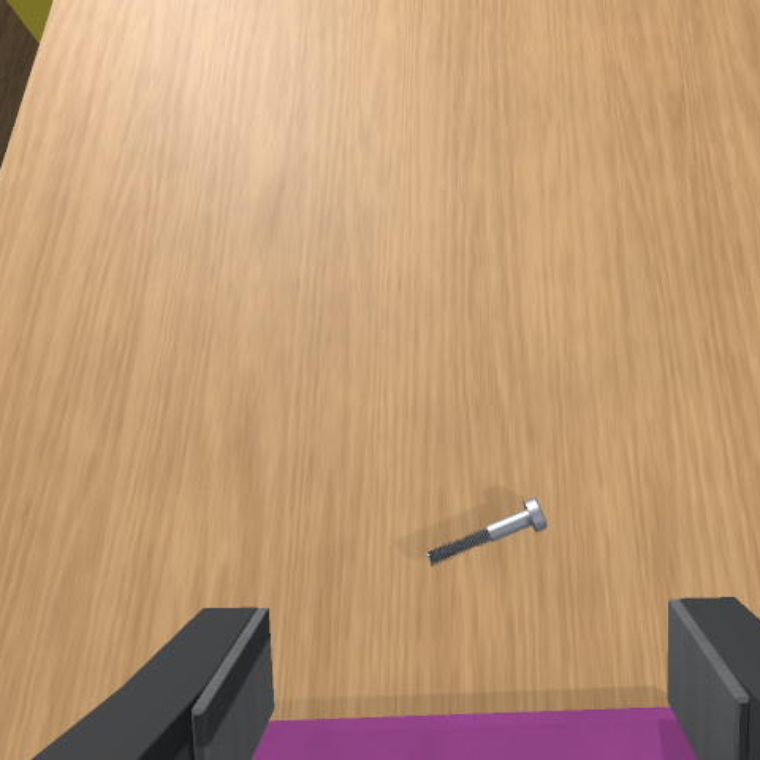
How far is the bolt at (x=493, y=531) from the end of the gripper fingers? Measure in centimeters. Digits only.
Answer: 20.6
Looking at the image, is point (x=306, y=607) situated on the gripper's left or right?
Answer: left
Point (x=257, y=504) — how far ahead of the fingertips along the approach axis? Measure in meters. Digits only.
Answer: 0.225
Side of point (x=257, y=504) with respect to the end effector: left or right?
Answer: left
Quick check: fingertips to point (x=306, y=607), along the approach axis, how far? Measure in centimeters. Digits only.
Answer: 19.9
